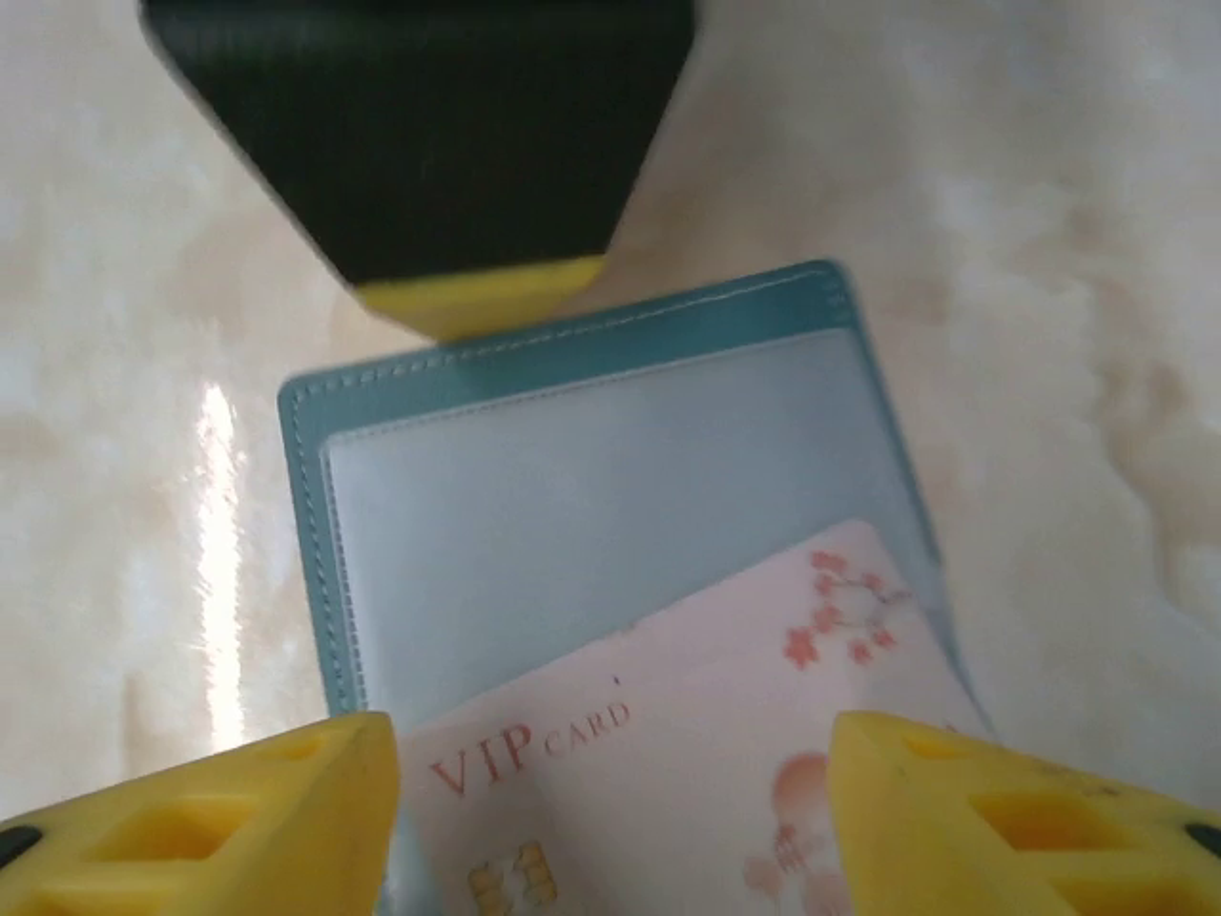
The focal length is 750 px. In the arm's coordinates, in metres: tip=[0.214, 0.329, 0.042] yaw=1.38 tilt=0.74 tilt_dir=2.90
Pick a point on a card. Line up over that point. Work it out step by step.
Card: at (706, 707)
Spot straight below the gripper: (606, 734)
Offset right in the picture ~ 0.017 m
Offset up in the picture ~ 0.004 m
Picture right, in the arm's axes = (cos(yaw), sin(yaw)) = (cos(1.38), sin(1.38)) = (0.190, 0.982)
Picture up, in the arm's axes = (-sin(yaw), cos(yaw)) = (-0.982, 0.190)
Move = offset right * picture right + offset up * picture up = 0.017 * (0.190, 0.982) + 0.004 * (-0.982, 0.190) = (-0.001, 0.017) m
Goal = tip + move = (0.214, 0.329) + (-0.001, 0.017) = (0.213, 0.346) m
Length of the move = sqrt((-0.001)**2 + 0.017**2) = 0.017 m
Lined up already (within 0.02 m)? 0.017 < 0.02, so yes
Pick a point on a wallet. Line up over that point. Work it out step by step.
Wallet: at (573, 363)
Spot straight below the gripper: (606, 734)
Offset right in the picture ~ -0.006 m
Offset up in the picture ~ 0.065 m
Picture right, in the arm's axes = (cos(yaw), sin(yaw)) = (cos(1.38), sin(1.38)) = (0.190, 0.982)
Picture up, in the arm's axes = (-sin(yaw), cos(yaw)) = (-0.982, 0.190)
Move = offset right * picture right + offset up * picture up = -0.006 * (0.190, 0.982) + 0.065 * (-0.982, 0.190) = (-0.065, 0.006) m
Goal = tip + move = (0.214, 0.329) + (-0.065, 0.006) = (0.149, 0.335) m
Length of the move = sqrt((-0.065)**2 + 0.006**2) = 0.065 m
Lined up already (within 0.02 m)? 0.065 >= 0.02, so no
